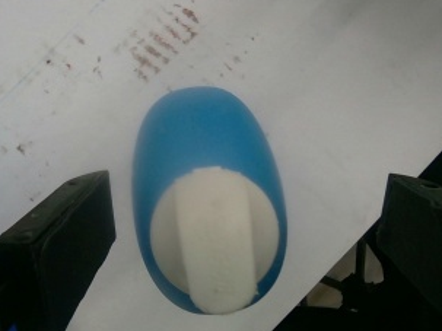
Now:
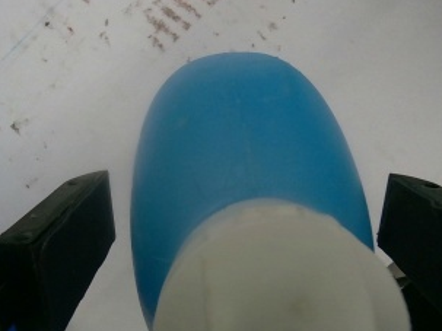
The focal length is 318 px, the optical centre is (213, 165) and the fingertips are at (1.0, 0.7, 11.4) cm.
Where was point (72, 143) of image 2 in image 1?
[70, 160]
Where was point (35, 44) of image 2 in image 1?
[38, 78]
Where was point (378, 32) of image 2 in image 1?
[322, 62]
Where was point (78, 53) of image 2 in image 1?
[75, 85]
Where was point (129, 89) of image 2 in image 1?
[119, 114]
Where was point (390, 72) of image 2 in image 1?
[333, 93]
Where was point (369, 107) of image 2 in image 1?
[318, 122]
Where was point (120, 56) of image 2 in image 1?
[111, 86]
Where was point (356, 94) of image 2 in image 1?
[307, 111]
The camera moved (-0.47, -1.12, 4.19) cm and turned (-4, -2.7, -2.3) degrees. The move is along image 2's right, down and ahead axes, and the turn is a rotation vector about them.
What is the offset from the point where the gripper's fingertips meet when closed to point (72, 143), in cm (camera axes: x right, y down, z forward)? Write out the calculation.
In image 1: (70, 160)
Lens distortion: small
With the camera's turn undone = (70, 160) rotated by (4, 2.7, 2.3) degrees = (88, 133)
Parallax in x = 88 − 72 = 16 px
Pixels from centre = 88 − 213 = -125 px
Depth = (focal length × move right − pixels from centre × move ahead) / parallax = (318 × (-0.47) − (-125) × 4.19) / 16 = (-149.46 − (-523.75)) / 16 = 374.29 / 16 = 23.4 cm
Right of the camera = (x − centre x) × depth / focal length = (72 − 213) × 23.4 / 318 = -10.4 cm
Down from the camera = (y − centre y) × depth / focal length = (143 − 165) × 23.4 / 318 = -1.6 cm
Offset = (right, down, depth) − fingertips = (-10.4, -1.6, 23.4) − (1.0, 0.7, 11.4) = (-11.4, -2.3, 12.0) cm
Would closing now pinch that exact spot? no
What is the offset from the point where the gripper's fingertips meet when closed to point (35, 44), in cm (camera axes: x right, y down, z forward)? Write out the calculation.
In image 1: (38, 78)
Lens distortion: small
With the camera's turn undone = (38, 78) rotated by (4, 2.7, 2.3) degrees = (57, 49)
Parallax in x = 57 − 35 = 22 px
Pixels from centre = 57 − 213 = -156 px
Depth = (focal length × move right − pixels from centre × move ahead) / parallax = (318 × (-0.47) − (-156) × 4.19) / 22 = (-149.46 − (-653.64)) / 22 = 504.18 / 22 = 22.9 cm
Right of the camera = (x − centre x) × depth / focal length = (35 − 213) × 22.9 / 318 = -12.8 cm
Down from the camera = (y − centre y) × depth / focal length = (44 − 165) × 22.9 / 318 = -8.7 cm
Offset = (right, down, depth) − fingertips = (-12.8, -8.7, 22.9) − (1.0, 0.7, 11.4) = (-13.8, -9.4, 11.5) cm
Would closing now pinch that exact spot? no
